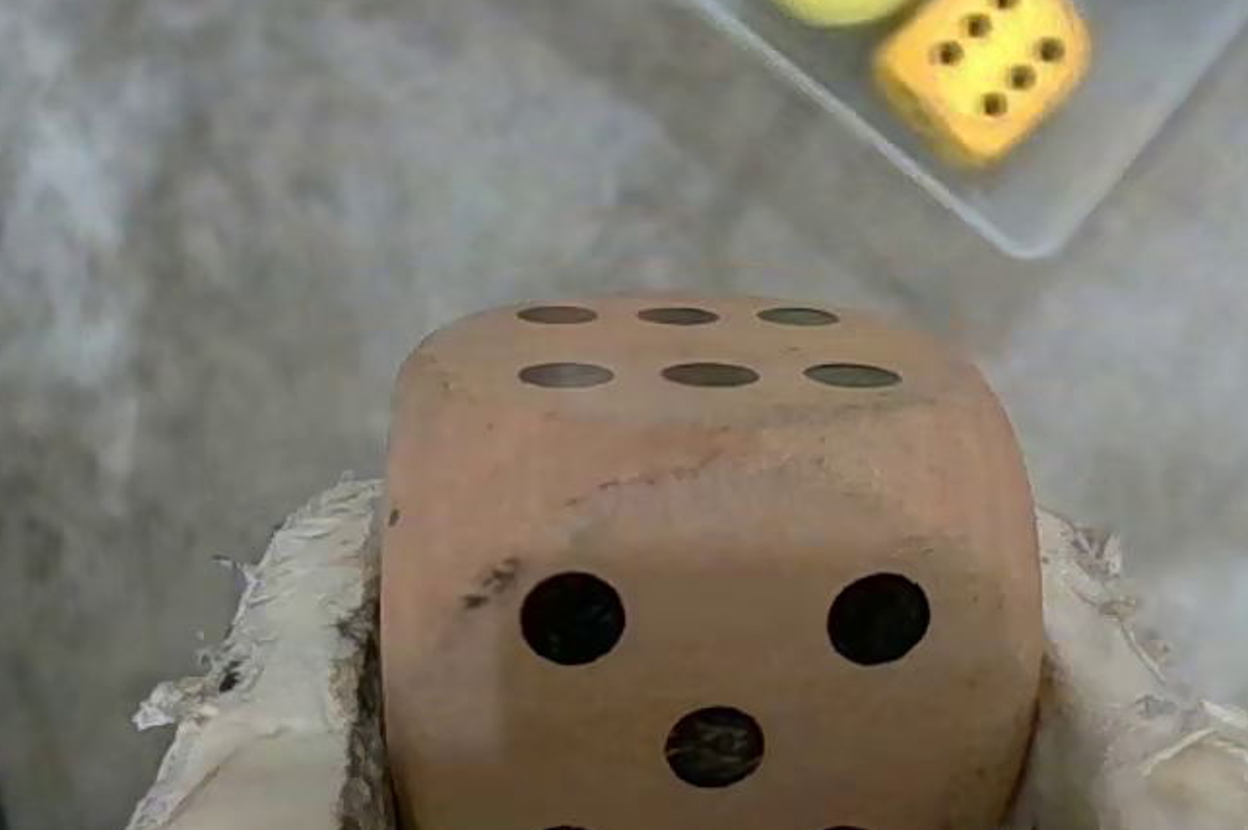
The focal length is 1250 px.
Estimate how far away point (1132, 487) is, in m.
0.489
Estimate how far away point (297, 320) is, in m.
0.484
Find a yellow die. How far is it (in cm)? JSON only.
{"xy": [977, 66], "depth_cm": 39.1}
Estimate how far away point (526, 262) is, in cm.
47.3
